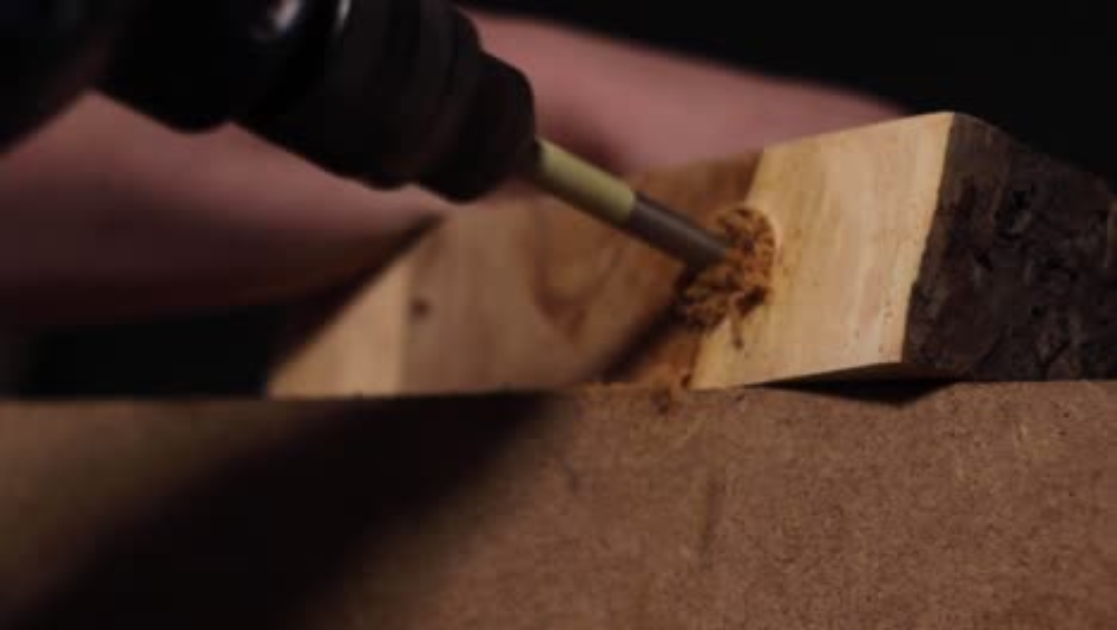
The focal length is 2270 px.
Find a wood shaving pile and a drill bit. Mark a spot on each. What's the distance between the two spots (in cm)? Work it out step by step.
Wood shaving pile: pixel (731, 273), depth ≈ 50.3 cm
Drill bit: pixel (621, 206), depth ≈ 50.1 cm
Gap across the image ≈ 2.8 cm
Depth gap = 50.3 - 50.1 = 0.2 cm
Total distance = sqrt(gap across the image^2 + depth gap^2) = sqrt(2.8^2 + 0.2^2) = 2.8 cm
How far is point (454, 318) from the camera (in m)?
0.619
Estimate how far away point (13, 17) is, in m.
0.370
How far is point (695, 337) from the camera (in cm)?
51.2
